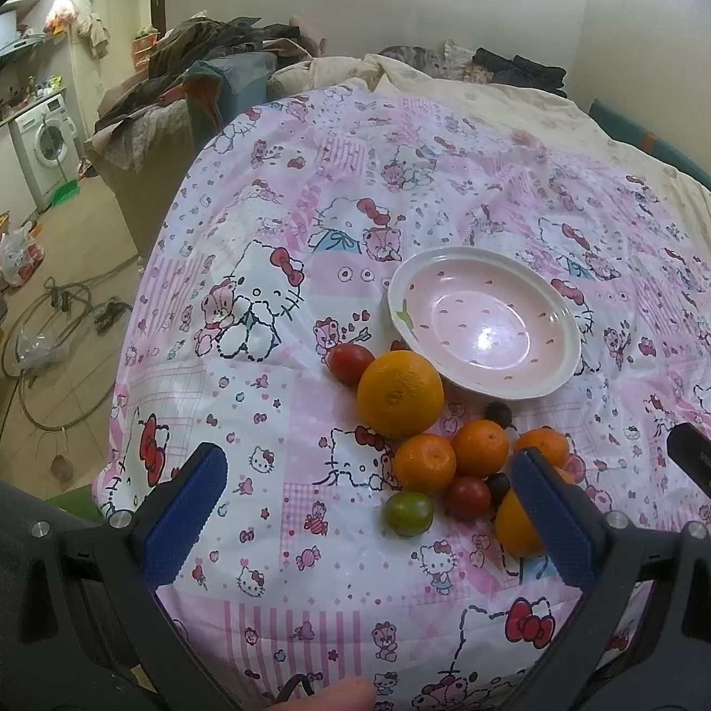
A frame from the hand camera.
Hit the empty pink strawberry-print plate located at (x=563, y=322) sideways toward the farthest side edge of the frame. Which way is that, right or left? left
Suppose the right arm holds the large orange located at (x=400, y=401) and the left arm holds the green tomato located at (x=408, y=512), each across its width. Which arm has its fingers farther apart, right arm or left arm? right arm
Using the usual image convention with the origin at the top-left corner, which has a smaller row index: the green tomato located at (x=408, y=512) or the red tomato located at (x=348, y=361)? the red tomato
